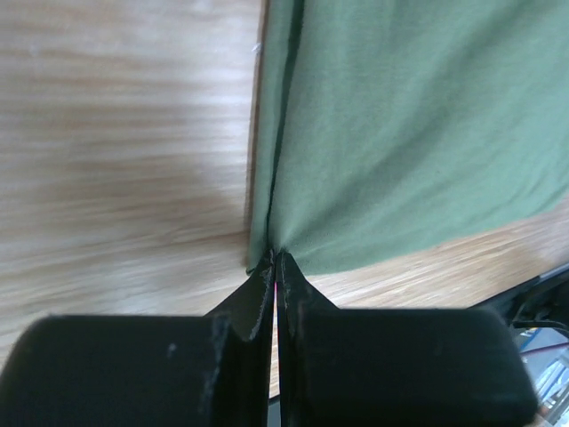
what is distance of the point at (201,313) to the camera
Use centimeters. 15 cm
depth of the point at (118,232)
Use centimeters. 11 cm
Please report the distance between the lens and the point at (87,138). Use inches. 4 in
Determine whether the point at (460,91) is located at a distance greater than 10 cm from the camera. Yes
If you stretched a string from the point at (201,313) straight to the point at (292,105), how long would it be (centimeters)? 9 cm
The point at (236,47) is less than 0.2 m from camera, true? Yes
